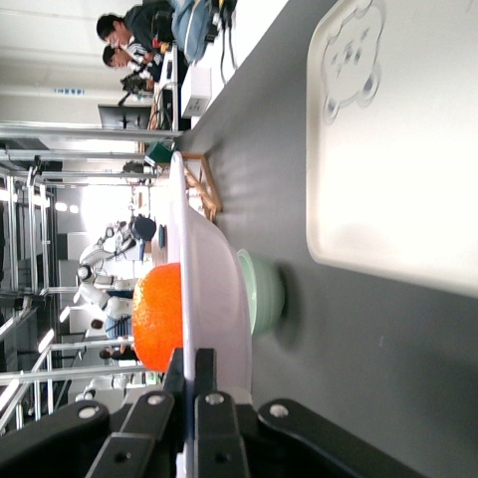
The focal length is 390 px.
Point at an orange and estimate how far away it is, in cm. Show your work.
Location: (156, 316)
Edge pixels: (155, 267), (158, 371)
Size in the image = √((158 - 155)² + (371 - 267)²) = 104 px
Actual size ≈ 5.8 cm
Depth = focal length × actual size / size in the image = 390 × 5.8 / 104 = 21.8 cm
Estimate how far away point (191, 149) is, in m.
1.377
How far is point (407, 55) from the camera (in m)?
0.307
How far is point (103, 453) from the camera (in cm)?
9.0
